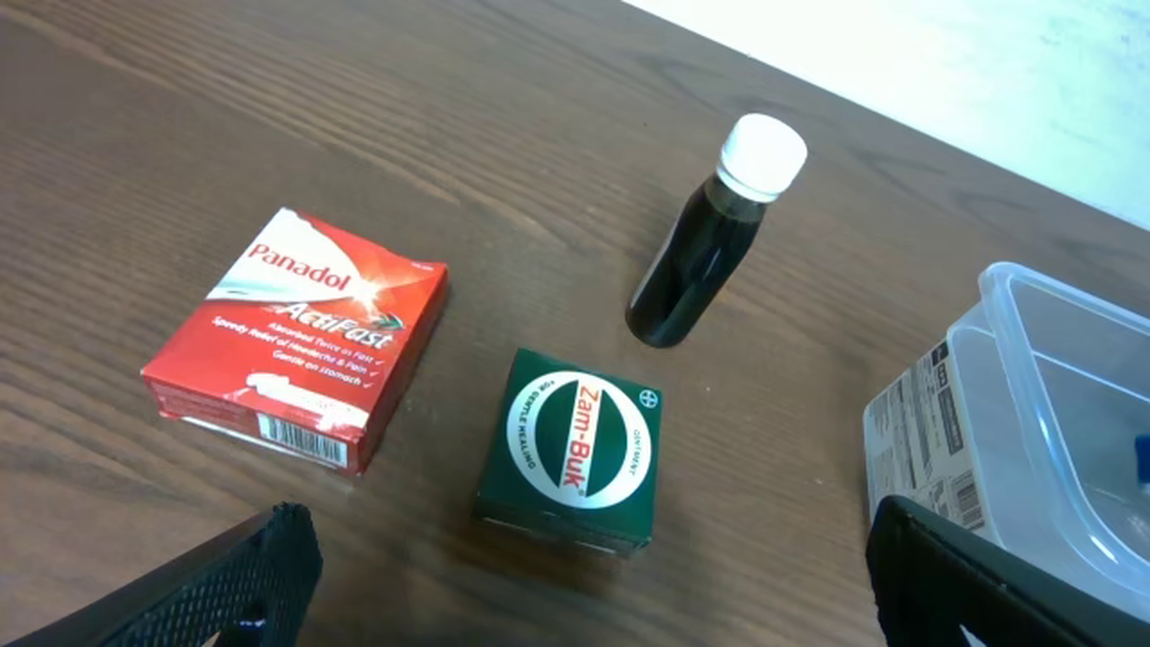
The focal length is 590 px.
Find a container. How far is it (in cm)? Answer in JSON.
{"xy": [1003, 425], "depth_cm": 21.3}
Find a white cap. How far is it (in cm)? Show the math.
Position in the image: (764, 150)
Opposite edges: (740, 194), (781, 123)
Size in the image = sqrt((781 - 740)^2 + (194 - 123)^2) = 82 px
Actual size: about 3.2 cm
Distance = focal length * actual size / size in the image = 590 * 3.2 / 82 = 23.0 cm
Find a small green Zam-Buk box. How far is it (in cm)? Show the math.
Position in the image: (572, 459)
Opposite edges: (558, 538), (601, 375)
Size in the image = sqrt((601 - 558)^2 + (538 - 375)^2) = 169 px
Actual size: about 6.4 cm
Distance = focal length * actual size / size in the image = 590 * 6.4 / 169 = 22.3 cm
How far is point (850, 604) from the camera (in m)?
0.23
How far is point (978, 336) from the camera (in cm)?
24.2
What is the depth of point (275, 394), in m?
0.19
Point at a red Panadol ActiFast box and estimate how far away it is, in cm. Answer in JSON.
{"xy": [281, 369], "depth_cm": 19.4}
